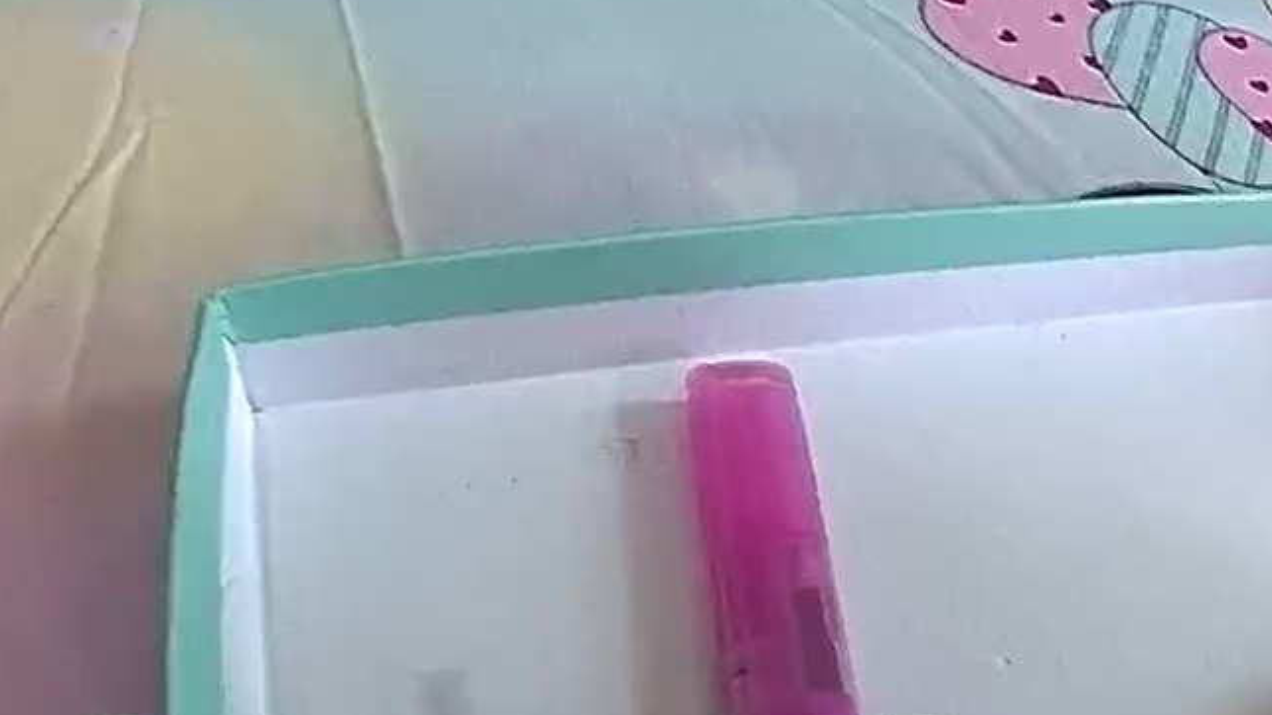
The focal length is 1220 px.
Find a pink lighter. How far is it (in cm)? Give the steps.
Position in the image: (741, 419)
Opposite edges: (714, 604), (832, 583)
Span in pixels = √((832 - 714)² + (604 - 583)²) = 120 px
Real span ≈ 1.9 cm
Distance from the camera = focal length · real span / span in pixels = 1220 · 1.9 / 120 = 19.3 cm
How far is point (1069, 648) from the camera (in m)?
0.184
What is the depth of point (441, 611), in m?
0.189
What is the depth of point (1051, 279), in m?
0.216
